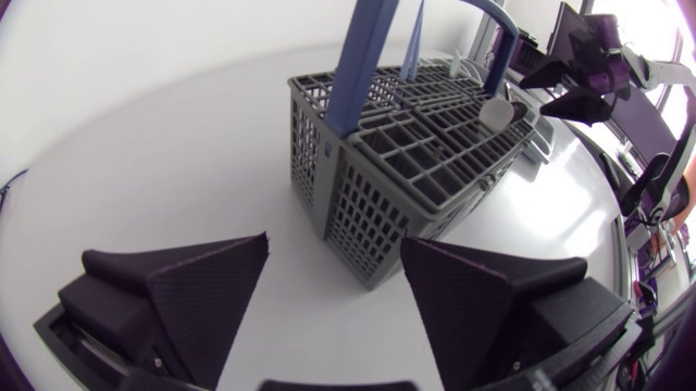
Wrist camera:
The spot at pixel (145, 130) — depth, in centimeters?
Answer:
about 28.9 cm
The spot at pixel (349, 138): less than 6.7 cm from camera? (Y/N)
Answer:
N
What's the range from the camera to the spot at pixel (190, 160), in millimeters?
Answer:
about 264 mm
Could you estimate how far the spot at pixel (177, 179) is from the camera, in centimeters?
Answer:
about 24.1 cm
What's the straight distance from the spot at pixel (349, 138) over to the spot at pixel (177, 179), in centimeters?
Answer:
about 22.0 cm
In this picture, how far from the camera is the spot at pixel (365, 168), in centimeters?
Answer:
about 12.9 cm
